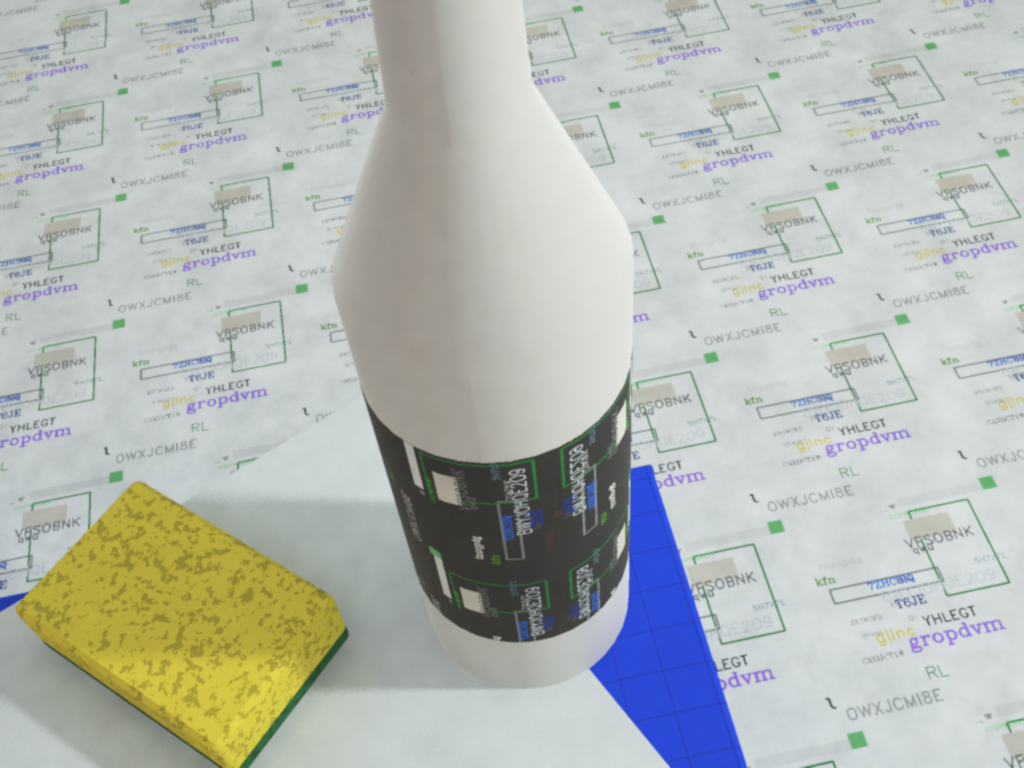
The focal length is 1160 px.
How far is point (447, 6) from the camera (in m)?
0.215
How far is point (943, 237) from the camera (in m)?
1.399
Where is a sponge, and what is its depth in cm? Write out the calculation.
Location: (186, 624)
Opposite edges: (77, 542), (300, 699)
Apparent size = sqrt((300 - 77)^2 + (699 - 542)^2) = 273 px
Actual size: about 10.3 cm
Distance = focal length * actual size / apparent size = 1160 * 10.3 / 273 = 43.8 cm
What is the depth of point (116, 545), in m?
0.430
